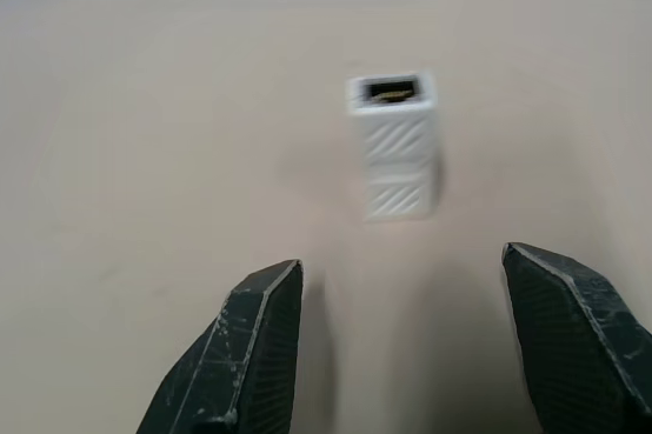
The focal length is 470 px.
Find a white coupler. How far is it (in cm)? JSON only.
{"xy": [393, 142], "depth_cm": 10.8}
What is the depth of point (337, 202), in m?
0.13
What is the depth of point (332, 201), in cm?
12.8
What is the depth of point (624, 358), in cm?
6.1
